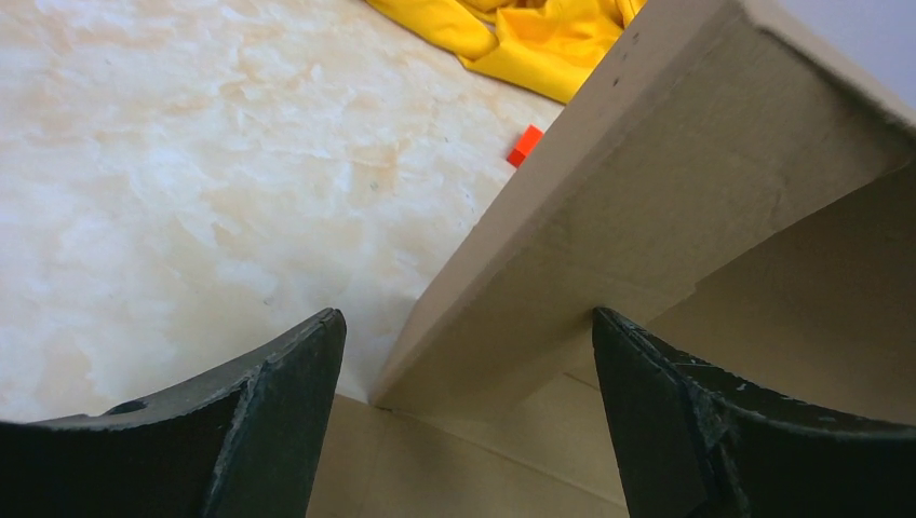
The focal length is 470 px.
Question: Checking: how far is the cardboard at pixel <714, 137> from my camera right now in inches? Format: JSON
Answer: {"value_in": 3.8}

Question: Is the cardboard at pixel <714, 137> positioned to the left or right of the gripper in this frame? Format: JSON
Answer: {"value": "right"}

